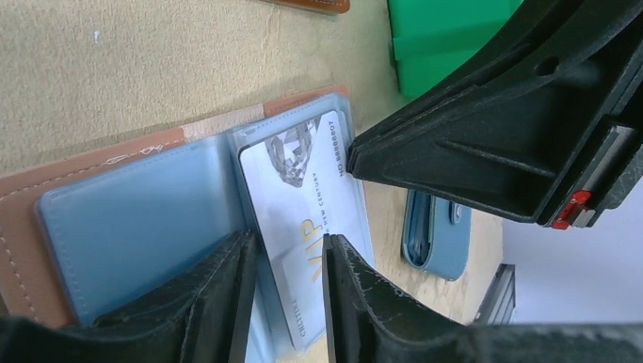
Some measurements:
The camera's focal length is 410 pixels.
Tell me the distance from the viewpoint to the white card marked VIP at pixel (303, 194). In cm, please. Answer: 15.0 centimeters or so.
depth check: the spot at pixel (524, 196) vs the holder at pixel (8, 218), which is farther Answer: the spot at pixel (524, 196)
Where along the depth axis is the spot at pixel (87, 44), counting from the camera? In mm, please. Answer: I'd say 105 millimeters.
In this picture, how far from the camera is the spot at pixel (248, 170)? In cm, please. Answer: About 13.2 centimeters from the camera.
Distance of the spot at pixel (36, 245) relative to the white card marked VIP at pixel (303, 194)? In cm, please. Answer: My estimate is 8.5 centimeters.
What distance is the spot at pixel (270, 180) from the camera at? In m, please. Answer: Roughly 0.139 meters.
